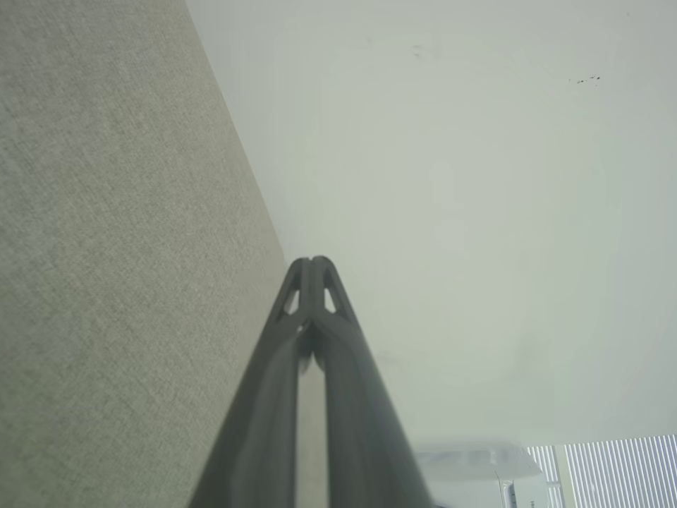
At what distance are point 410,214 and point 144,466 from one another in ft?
1.94

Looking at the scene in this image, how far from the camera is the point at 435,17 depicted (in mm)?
496

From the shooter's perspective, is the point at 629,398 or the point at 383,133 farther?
the point at 629,398

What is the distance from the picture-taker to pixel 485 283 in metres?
0.79

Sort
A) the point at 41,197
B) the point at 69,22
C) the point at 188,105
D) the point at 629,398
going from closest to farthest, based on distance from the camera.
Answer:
the point at 41,197 < the point at 69,22 < the point at 188,105 < the point at 629,398

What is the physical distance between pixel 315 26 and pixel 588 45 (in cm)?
41.8

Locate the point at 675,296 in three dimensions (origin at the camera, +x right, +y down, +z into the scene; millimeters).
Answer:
(743, 95, 763)

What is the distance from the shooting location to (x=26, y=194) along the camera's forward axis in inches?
5.50

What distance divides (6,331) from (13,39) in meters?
0.13

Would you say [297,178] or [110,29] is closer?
[110,29]

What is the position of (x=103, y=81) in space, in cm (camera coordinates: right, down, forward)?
(-13.7, -10.1, 19.1)

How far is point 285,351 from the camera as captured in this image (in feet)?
0.24

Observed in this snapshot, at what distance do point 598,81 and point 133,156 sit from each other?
67.8 centimetres

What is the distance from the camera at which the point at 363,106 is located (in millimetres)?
568

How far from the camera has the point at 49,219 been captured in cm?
14.8

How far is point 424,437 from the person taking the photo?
1168 millimetres

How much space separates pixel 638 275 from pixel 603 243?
0.14 meters

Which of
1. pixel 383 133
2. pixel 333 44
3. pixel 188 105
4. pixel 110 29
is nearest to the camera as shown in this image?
pixel 110 29

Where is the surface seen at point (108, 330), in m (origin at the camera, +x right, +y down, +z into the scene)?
(-0.117, 0.039, 0.173)

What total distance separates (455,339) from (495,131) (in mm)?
520

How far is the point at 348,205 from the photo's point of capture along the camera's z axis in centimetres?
67.6

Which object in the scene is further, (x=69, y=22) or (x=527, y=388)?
(x=527, y=388)

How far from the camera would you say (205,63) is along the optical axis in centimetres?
34.0
